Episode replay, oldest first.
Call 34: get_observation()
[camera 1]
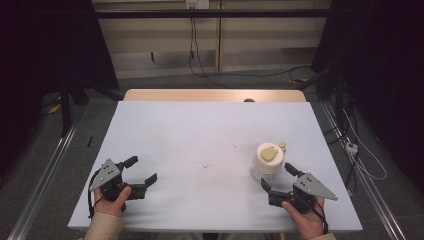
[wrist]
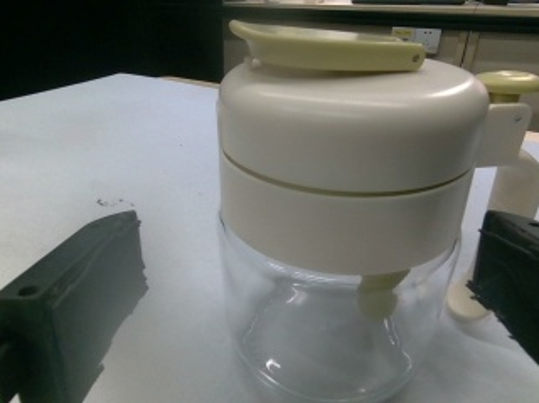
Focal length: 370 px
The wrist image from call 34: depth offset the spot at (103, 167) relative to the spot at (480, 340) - 15.9 centimeters
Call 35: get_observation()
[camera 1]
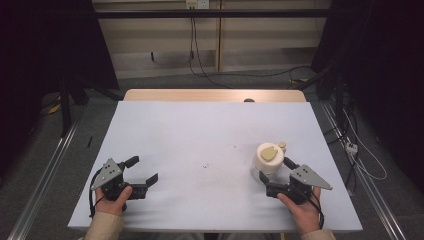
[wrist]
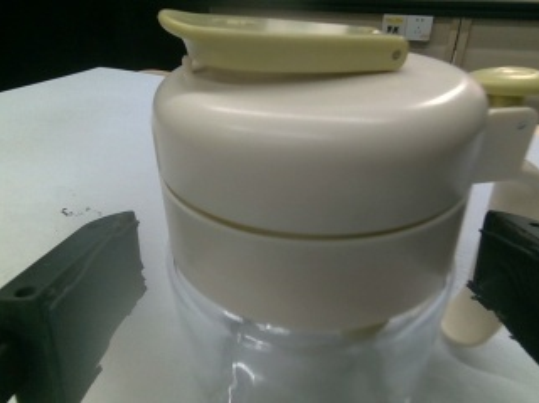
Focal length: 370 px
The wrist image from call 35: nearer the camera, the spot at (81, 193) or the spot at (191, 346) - the spot at (191, 346)
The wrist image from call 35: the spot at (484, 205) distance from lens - 24.1 centimeters
